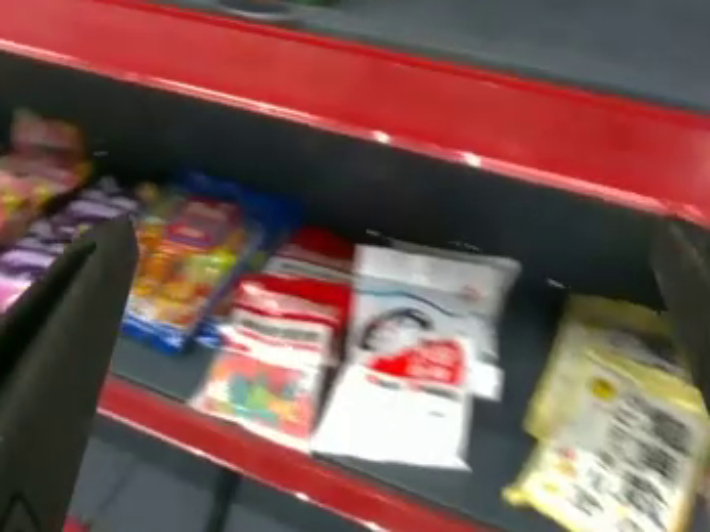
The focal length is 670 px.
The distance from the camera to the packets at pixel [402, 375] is 25in.
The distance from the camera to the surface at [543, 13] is 13in.
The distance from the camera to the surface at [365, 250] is 28in.
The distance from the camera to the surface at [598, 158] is 11in.
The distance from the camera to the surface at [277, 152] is 31in.
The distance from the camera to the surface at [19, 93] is 36in.
